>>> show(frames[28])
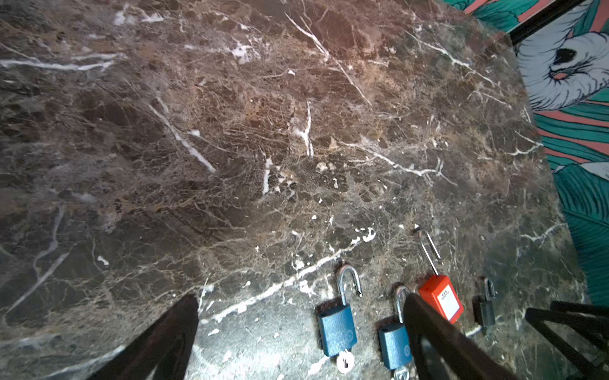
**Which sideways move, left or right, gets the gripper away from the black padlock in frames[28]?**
Left

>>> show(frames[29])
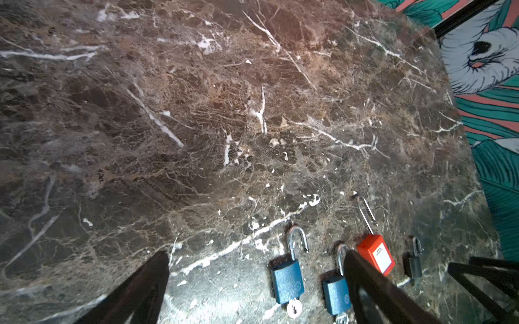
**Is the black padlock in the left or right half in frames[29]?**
Right

